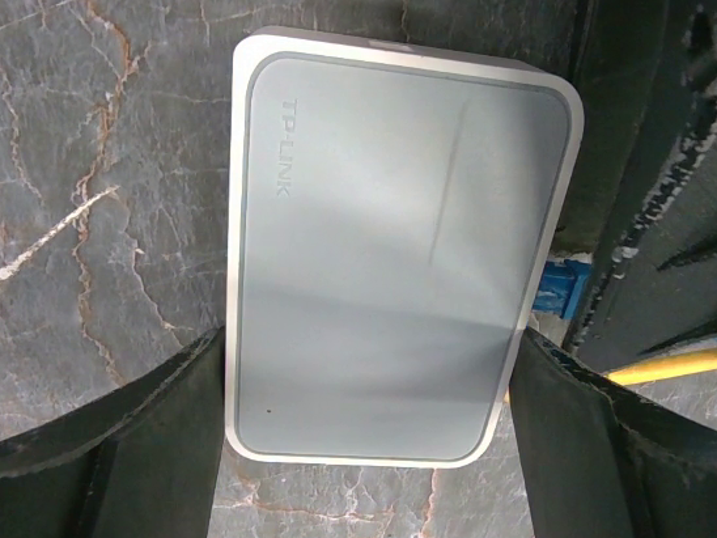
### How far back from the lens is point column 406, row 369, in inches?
approx. 5.4 inches

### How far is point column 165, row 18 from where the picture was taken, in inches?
approx. 4.6 inches

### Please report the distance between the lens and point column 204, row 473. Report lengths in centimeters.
approx. 12.0 centimeters

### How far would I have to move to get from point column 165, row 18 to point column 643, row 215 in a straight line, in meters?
approx. 0.100 meters

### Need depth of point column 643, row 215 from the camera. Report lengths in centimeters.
approx. 8.6 centimeters

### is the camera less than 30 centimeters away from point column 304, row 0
yes

